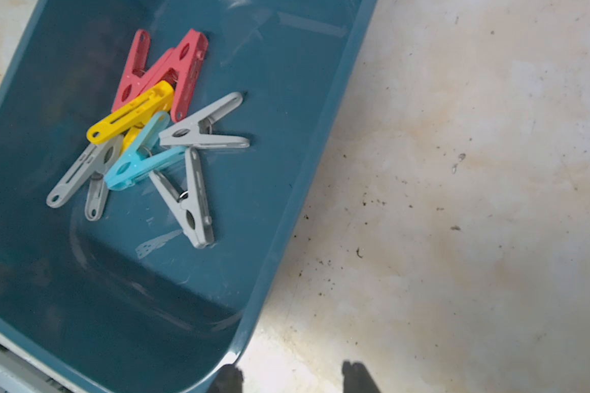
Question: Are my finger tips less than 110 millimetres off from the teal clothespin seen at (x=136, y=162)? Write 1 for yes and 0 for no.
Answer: 0

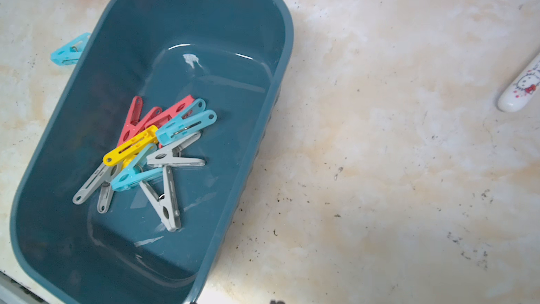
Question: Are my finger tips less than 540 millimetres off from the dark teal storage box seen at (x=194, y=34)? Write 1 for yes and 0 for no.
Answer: 1

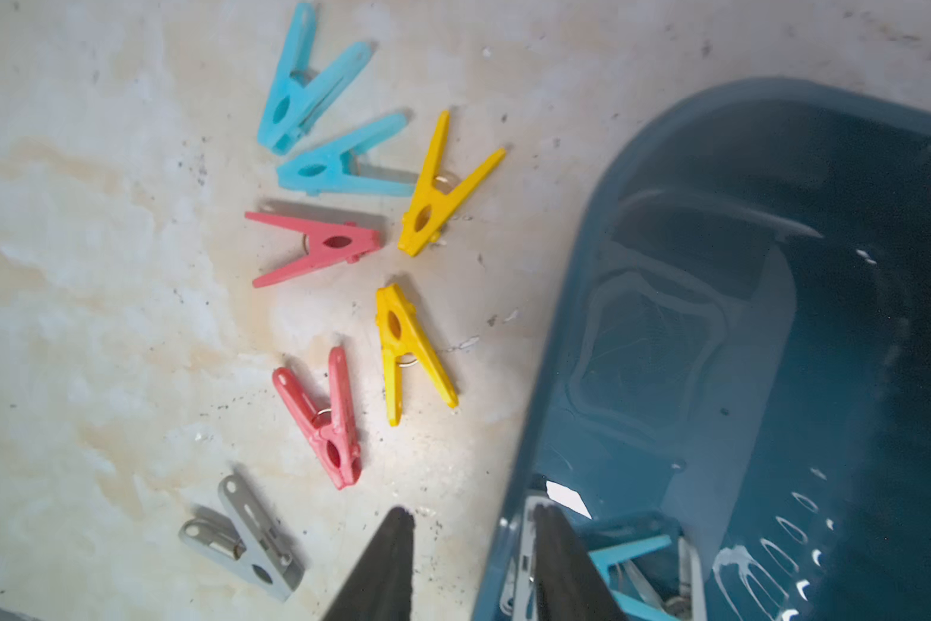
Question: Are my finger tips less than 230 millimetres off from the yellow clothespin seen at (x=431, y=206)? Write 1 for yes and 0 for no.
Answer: 1

